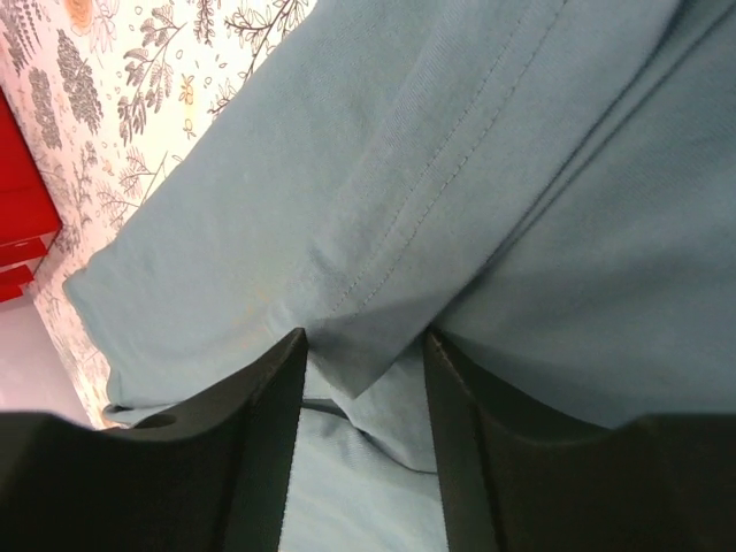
Of the point located at column 403, row 173 and pixel column 108, row 99, which has the smaller depth?
=> the point located at column 403, row 173
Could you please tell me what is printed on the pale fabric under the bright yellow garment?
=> The garment is actually blue-grey rather than bright yellow, and the pale fabric under it has a print of plants and leaves.
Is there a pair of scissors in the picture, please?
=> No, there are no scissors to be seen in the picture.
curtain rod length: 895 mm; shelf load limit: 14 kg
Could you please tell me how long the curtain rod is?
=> It is 895 mm long.
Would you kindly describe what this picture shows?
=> Two dark gripper fingers are at a fold of stitched fabric, with a patterned surface and a red object off to one side.
What distance is there between the point located at column 403, row 173 and pixel column 403, row 67? I need it in millimetres.
=> around 28 mm
